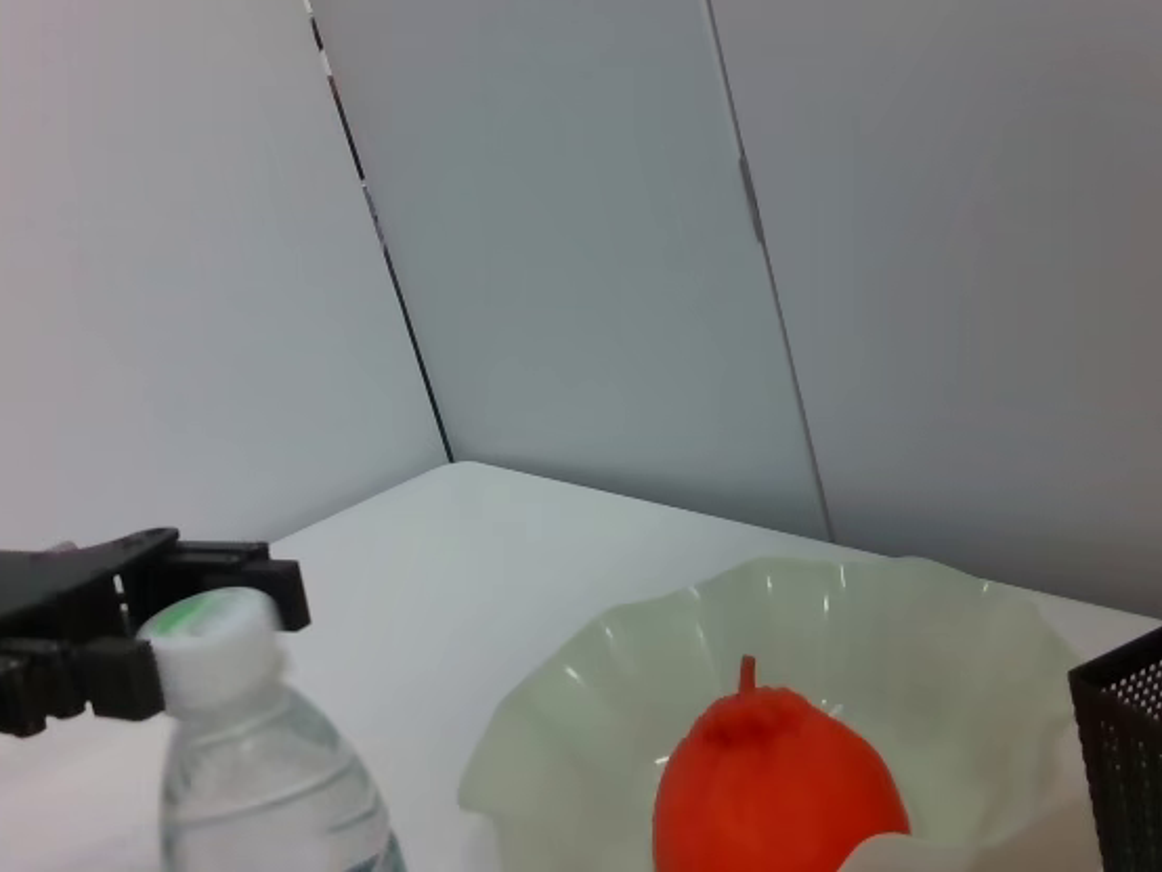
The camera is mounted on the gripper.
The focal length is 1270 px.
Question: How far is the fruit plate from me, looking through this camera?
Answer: 499 mm.

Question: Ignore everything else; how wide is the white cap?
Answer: 31 mm.

